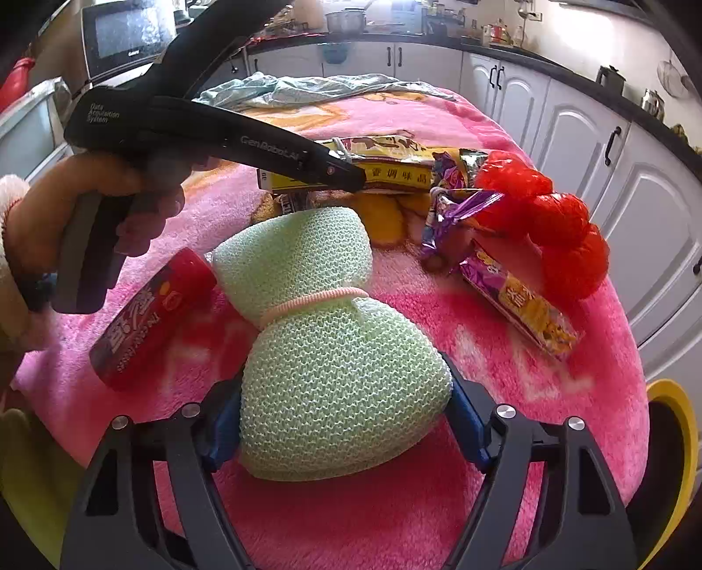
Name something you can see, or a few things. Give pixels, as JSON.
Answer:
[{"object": "pink elastic band", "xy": [316, 297]}, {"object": "yellow-rimmed bin", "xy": [676, 439]}]

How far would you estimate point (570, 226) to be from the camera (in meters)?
0.12

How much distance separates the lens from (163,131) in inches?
2.63

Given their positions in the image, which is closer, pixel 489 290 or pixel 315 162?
pixel 315 162

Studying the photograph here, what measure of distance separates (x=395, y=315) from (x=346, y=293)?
0.81 inches

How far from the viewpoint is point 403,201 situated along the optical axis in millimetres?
195

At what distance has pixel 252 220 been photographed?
0.19m

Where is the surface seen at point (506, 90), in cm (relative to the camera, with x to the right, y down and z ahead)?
(71.1, -89.1, 80.3)

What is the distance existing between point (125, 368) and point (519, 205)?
247mm

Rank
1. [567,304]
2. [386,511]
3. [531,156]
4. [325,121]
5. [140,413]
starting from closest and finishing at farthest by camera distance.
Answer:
[386,511] → [140,413] → [567,304] → [325,121] → [531,156]

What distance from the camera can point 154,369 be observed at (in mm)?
119

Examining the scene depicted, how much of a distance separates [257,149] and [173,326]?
0.337 ft

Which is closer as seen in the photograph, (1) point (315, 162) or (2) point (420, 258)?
(1) point (315, 162)

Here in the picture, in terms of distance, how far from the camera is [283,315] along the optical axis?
0.10m

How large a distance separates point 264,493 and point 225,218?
0.19 meters

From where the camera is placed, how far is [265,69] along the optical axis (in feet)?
3.72

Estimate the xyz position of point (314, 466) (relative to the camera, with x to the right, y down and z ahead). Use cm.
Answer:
(-1.1, 5.8, 7.4)

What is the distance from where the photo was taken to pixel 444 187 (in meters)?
0.16
